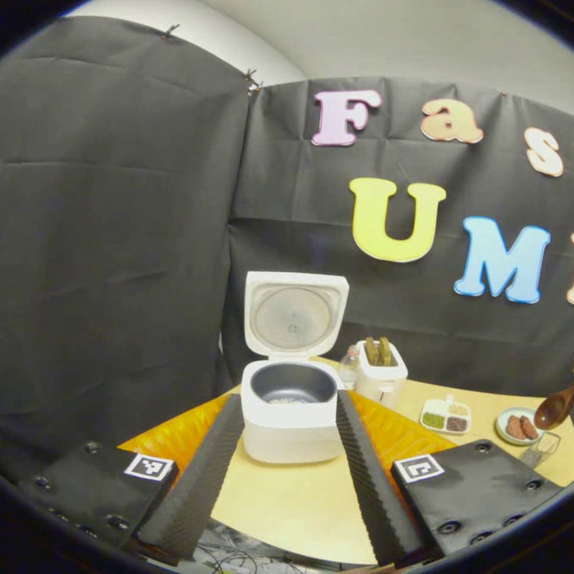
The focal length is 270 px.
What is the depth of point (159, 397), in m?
0.944
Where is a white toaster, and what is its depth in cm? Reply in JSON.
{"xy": [378, 375], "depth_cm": 66.6}
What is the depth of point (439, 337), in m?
0.932
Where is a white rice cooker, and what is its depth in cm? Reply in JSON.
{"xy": [291, 427], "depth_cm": 43.8}
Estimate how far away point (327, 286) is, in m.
0.670
